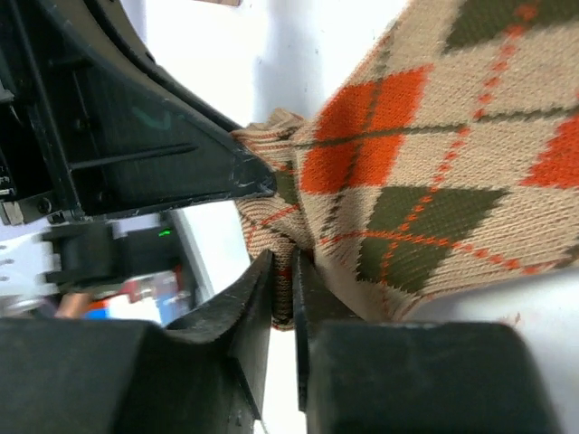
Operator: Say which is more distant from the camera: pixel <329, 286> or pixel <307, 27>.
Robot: Probably pixel <307, 27>.
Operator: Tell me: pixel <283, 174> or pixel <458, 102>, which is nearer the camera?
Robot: Pixel <458, 102> is nearer the lens.
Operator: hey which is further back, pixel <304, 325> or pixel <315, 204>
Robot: Pixel <315, 204> is the farther one.
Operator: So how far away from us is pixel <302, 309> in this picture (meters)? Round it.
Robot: About 0.09 meters from the camera.
